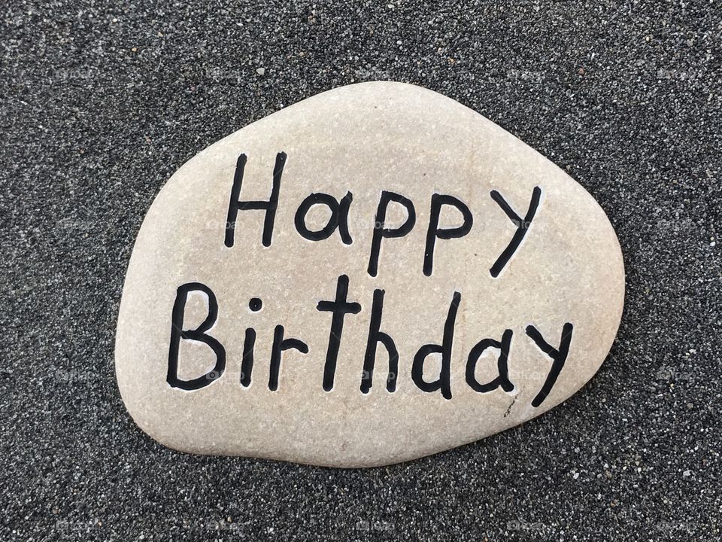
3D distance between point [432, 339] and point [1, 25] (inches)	5
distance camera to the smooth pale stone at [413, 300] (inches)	8
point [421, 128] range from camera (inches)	8
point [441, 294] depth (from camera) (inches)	8
